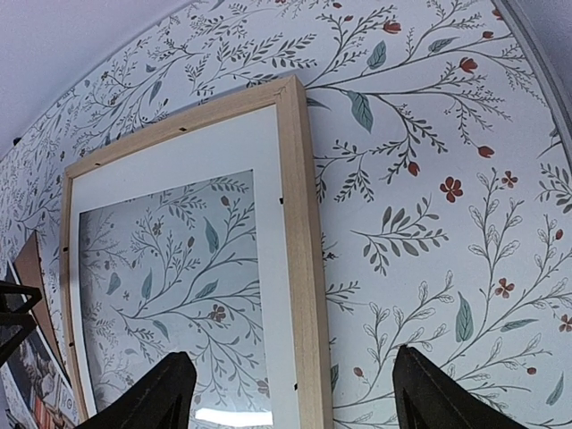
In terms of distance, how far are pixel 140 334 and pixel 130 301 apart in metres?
0.037

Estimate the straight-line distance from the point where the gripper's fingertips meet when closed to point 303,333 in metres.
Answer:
0.102

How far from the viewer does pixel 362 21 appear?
0.233 meters

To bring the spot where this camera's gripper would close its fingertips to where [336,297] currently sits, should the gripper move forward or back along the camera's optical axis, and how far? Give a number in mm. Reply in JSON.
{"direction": "forward", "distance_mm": 118}

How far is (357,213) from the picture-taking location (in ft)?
0.702

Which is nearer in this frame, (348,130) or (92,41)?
(348,130)

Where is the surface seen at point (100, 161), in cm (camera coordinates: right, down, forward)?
(-21.8, -6.0, 30.6)

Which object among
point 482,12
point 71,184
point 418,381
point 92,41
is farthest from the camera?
point 92,41

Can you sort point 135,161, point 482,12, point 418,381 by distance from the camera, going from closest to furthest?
point 418,381 < point 482,12 < point 135,161

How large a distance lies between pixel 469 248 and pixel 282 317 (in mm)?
139

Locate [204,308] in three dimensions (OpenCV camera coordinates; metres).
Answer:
(-0.073, 0.084, 0.251)

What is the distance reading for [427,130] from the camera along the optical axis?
20.2 cm

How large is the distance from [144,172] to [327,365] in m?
0.238

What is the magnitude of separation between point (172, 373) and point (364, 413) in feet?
0.576

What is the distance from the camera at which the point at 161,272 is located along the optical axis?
275 mm

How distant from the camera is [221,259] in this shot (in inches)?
9.88

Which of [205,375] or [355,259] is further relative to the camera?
[205,375]

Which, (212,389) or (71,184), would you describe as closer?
(212,389)

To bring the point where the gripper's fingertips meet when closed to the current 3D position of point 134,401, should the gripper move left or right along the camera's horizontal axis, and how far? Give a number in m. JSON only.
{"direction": "left", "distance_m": 0.040}

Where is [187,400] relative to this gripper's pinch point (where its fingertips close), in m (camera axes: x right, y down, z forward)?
(-0.036, 0.012, -0.006)

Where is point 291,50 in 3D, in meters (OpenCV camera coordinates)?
(0.004, -0.150, 0.255)

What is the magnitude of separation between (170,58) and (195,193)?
186 millimetres

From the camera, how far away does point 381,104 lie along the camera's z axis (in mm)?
218

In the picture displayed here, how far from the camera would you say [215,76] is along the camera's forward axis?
0.935 feet

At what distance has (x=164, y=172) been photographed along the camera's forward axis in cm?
26.5

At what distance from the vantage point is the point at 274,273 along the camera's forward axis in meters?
0.215

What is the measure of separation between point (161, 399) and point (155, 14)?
473 millimetres
